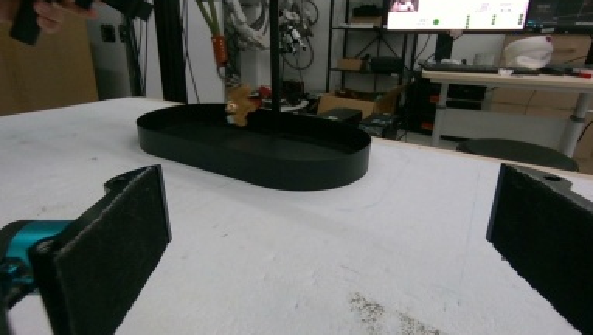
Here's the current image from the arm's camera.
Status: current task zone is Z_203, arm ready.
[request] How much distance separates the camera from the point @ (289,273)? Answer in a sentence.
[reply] From where the picture was taken, the point @ (289,273) is about 198 millimetres away.
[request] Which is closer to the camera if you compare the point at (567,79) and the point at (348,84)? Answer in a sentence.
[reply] Of the two, the point at (567,79) and the point at (348,84), the one nearest the camera is the point at (567,79).
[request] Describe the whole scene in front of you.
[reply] You are looking across a white, slightly marked work surface, with your two dark gripper jaws at the left and right edges. A black tray with rounded ends sits on the surface, with a small orange-brown object seen at it. Behind are shelves, cables, cardboard boxes and a desk with a lit screen in what looks like a workshop or lab.
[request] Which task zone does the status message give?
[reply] Zone Z_203
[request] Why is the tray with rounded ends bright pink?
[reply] The tray with rounded ends is actually black, not pink.
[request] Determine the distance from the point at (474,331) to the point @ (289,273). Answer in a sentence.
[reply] Going straight from the point at (474,331) to the point @ (289,273) covers 97 millimetres.
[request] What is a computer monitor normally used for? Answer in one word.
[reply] Viewing
